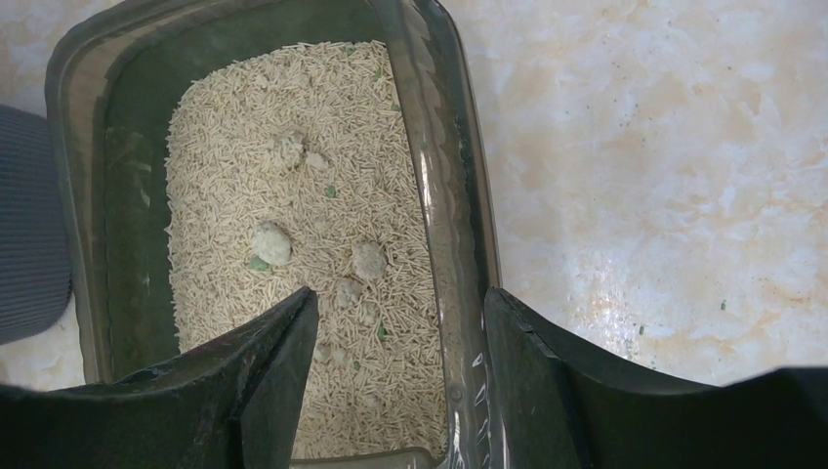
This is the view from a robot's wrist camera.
Tell me how much farther the gripper must advance to line up with the litter box near (130, 58). In millimetres, please. Return JSON. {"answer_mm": 174}
Give me the side offset to the litter box near (130, 58), measured from the fingertips. In millimetres, please. Return JSON. Use signs: + is right. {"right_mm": -173}
